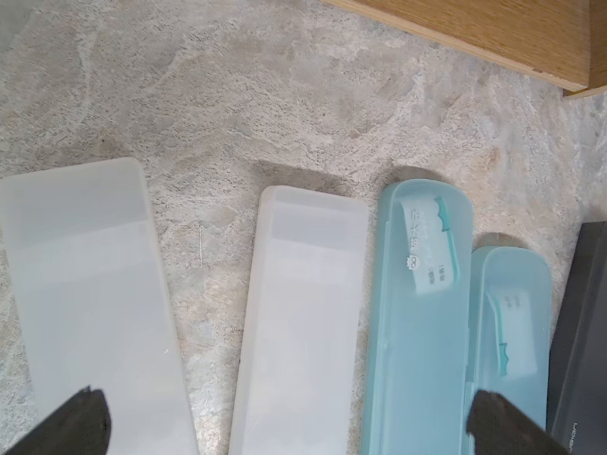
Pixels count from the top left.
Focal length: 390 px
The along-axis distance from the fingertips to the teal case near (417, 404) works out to 4.4 inches.
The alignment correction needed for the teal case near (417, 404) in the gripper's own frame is 3.4 inches to the right and 6.2 inches down.
